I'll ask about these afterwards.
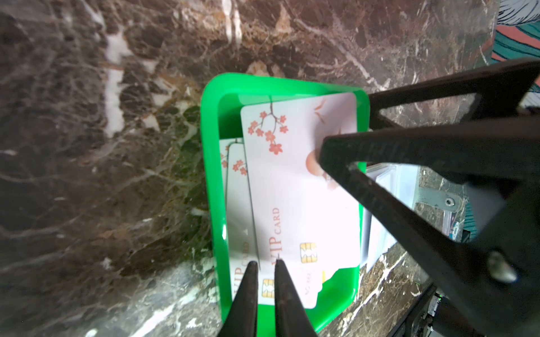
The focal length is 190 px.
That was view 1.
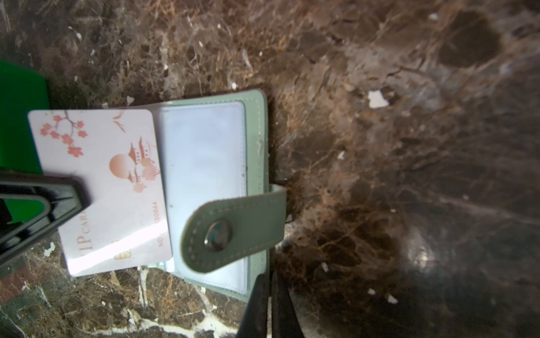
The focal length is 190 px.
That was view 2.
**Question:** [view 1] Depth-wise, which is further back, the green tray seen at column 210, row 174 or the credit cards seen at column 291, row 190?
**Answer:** The credit cards.

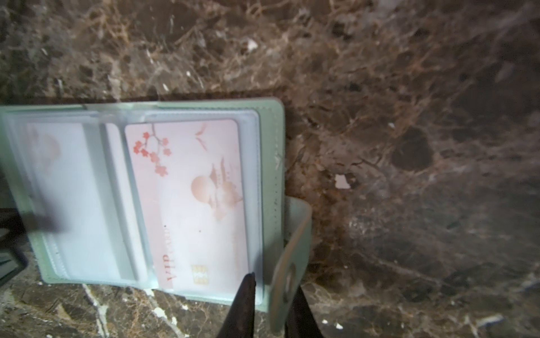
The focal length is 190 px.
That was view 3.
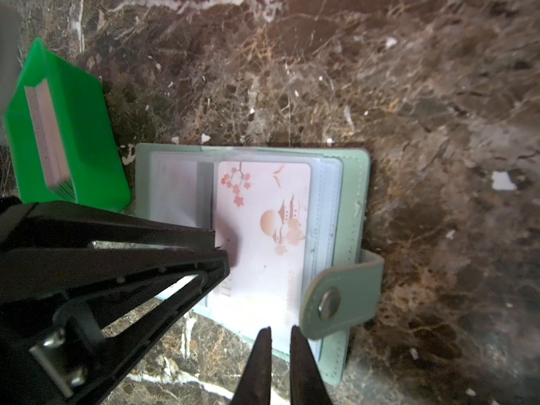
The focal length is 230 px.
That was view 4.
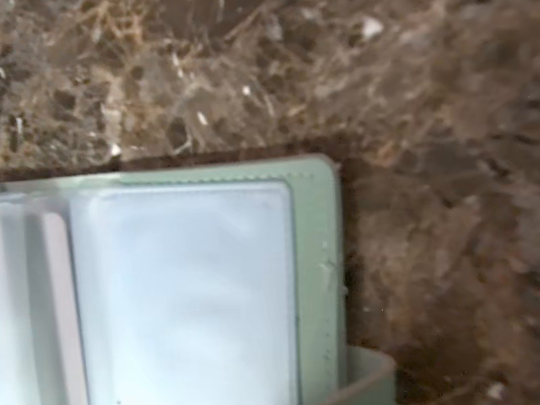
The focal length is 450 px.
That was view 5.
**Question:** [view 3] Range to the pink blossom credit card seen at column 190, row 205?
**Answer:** 94 mm.

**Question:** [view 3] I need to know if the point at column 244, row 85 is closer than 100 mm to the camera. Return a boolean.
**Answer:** True

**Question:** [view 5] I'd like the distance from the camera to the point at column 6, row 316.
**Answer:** 129 mm.

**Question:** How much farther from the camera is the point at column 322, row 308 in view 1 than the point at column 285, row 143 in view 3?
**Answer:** 35 mm.

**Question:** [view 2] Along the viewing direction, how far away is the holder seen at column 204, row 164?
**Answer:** 101 mm.

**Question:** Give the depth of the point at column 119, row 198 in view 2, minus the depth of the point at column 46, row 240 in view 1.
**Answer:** 36 mm.

